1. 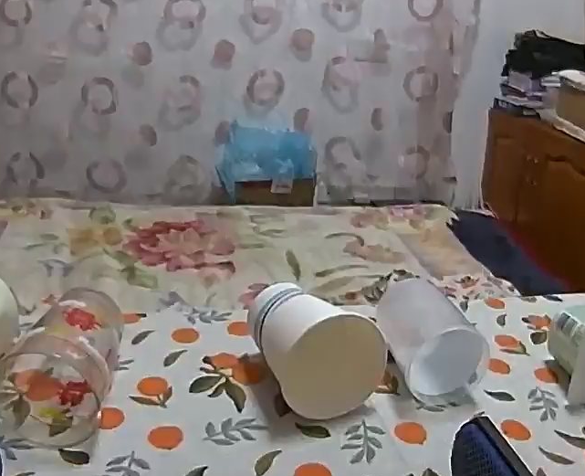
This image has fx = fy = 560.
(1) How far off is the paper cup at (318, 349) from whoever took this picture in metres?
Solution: The paper cup at (318, 349) is at a depth of 0.32 m.
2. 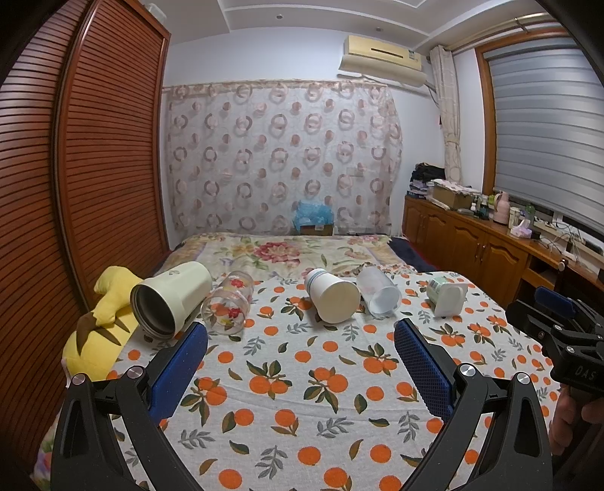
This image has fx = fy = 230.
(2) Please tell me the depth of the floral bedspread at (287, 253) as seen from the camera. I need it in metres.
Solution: The estimated depth of the floral bedspread at (287, 253) from the camera is 1.32 m.
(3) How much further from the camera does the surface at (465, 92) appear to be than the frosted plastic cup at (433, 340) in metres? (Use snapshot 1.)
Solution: The depth of the surface at (465, 92) exceeds that of the frosted plastic cup at (433, 340) by 1.98 m.
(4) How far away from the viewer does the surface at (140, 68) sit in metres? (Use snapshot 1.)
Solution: The surface at (140, 68) appears at a camera distance of 2.05 m.
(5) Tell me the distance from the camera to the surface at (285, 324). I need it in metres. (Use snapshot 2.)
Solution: The camera is separated from the surface at (285, 324) by 0.34 m.
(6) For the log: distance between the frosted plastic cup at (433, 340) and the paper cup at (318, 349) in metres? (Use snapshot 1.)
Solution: The 3D distance between the frosted plastic cup at (433, 340) and the paper cup at (318, 349) comes to 0.08 m.
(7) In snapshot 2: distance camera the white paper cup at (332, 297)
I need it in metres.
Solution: The estimated depth of the white paper cup at (332, 297) from the camera is 0.33 m.
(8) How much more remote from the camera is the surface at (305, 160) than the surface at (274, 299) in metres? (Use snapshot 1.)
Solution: The depth of the surface at (305, 160) minus the depth of the surface at (274, 299) comes out to 1.81 m.
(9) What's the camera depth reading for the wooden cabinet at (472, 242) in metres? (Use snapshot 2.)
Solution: The estimated depth of the wooden cabinet at (472, 242) from the camera is 1.33 m.
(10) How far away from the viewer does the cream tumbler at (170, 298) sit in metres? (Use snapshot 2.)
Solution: From where the picture was taken, the cream tumbler at (170, 298) is about 0.27 m away.
